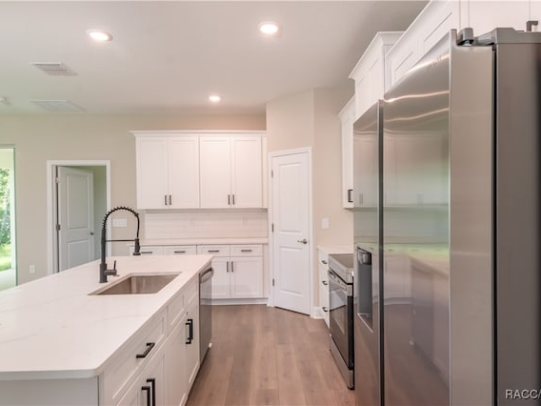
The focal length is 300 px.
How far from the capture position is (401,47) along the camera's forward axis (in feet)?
6.45

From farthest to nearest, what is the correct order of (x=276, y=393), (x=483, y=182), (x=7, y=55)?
(x=7, y=55) → (x=276, y=393) → (x=483, y=182)

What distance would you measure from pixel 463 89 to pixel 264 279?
3839 millimetres

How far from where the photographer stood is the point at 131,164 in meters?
4.86

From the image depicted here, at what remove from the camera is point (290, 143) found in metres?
4.03

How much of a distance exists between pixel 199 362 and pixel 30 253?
13.3ft

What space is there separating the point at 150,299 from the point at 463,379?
1.35 metres

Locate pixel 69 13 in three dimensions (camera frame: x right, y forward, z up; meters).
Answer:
(-1.53, 2.27, 1.44)

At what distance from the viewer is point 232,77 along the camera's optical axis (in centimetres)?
345

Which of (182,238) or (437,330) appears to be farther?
(182,238)

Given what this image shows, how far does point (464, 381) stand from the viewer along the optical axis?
2.58 ft

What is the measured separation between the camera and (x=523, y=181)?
805mm

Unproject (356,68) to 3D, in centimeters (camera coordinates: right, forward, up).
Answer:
(77, 267, 121)

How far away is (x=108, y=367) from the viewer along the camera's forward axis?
0.99 m

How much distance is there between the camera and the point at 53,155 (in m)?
4.82

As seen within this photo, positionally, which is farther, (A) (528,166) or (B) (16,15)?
(B) (16,15)

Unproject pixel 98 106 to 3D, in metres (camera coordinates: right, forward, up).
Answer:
(-2.55, 4.43, 1.44)

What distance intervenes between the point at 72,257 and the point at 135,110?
2.71m

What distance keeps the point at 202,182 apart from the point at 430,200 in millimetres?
3951

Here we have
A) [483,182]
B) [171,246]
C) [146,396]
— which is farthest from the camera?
[171,246]

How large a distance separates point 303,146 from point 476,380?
3339 mm

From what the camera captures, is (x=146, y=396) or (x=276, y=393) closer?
(x=146, y=396)

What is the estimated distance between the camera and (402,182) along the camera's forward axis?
1076 mm
